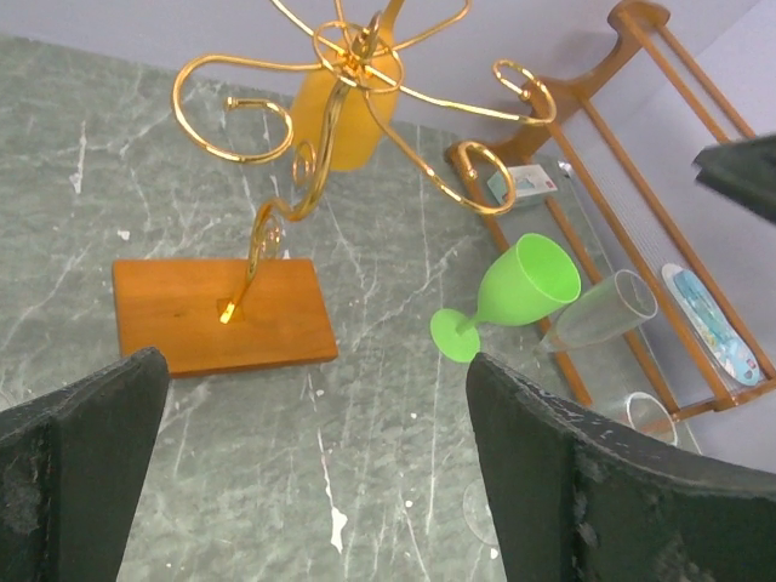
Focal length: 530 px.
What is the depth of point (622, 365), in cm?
76.7
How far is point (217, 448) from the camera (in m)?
0.471
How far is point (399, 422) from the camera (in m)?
0.565
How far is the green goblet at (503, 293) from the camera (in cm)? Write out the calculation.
Real size ≈ 18.5 cm
Endpoints: (432, 335), (569, 256)
Size in the image = √((569 − 432)² + (335 − 256)²) = 158 px
Depth = focal length × real size / size in the image = 530 × 18.5 / 158 = 62.1 cm
